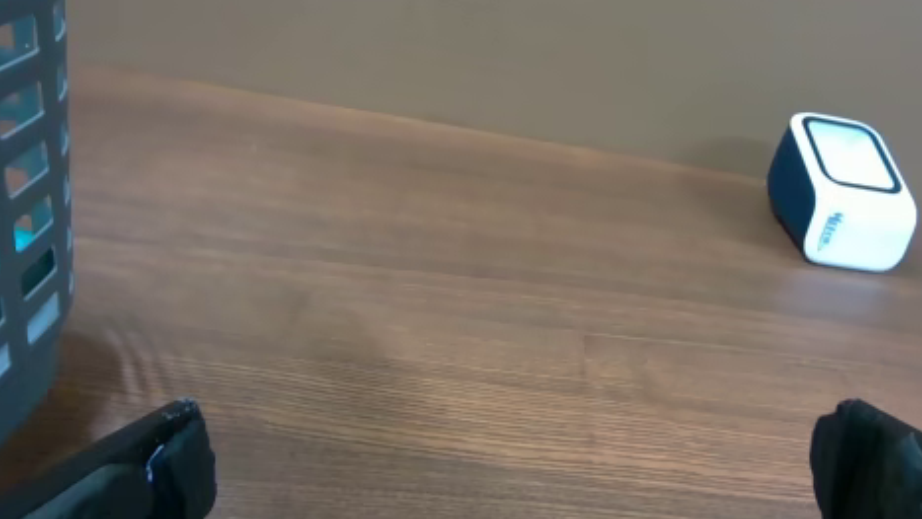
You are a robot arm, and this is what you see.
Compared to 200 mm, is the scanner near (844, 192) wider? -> no
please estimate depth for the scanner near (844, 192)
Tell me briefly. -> 503 mm or so.
